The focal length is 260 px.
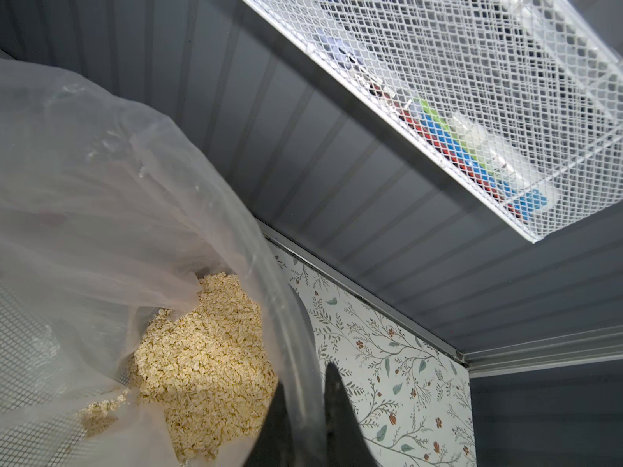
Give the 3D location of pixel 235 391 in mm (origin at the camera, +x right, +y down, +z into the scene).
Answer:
(-84, 163, 293)

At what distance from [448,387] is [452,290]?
0.23 meters

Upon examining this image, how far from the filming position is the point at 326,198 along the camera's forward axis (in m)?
0.45

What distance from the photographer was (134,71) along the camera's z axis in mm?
394

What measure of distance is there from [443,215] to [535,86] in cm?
20.1

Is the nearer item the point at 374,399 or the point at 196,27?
the point at 196,27

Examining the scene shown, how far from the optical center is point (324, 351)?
47.5cm

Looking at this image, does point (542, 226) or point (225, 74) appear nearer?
point (542, 226)

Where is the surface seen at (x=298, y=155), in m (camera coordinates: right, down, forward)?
(-0.020, -0.112, 0.404)

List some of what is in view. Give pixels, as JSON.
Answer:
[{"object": "tilted bin", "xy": [275, 291]}]

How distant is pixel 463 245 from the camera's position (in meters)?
0.42

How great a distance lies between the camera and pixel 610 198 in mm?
219

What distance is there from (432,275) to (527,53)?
357 mm

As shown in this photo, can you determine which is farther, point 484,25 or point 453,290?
point 453,290

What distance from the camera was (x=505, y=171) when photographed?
240mm

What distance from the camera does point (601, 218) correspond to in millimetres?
331

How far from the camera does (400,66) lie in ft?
0.77

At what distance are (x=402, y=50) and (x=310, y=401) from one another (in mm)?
262
